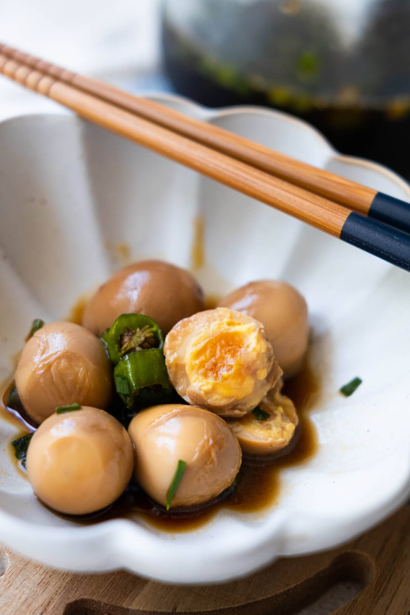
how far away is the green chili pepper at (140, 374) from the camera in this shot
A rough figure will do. 198 mm
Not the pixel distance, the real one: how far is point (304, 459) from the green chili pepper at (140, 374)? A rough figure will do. 46 mm
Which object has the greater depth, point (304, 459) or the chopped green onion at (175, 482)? point (304, 459)
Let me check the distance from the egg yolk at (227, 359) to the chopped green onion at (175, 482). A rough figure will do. 32 mm
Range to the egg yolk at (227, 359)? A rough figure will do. 195 mm
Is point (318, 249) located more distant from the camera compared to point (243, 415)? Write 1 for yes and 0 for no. 1
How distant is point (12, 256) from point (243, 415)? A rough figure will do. 86 mm
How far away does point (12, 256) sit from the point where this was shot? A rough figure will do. 238 mm
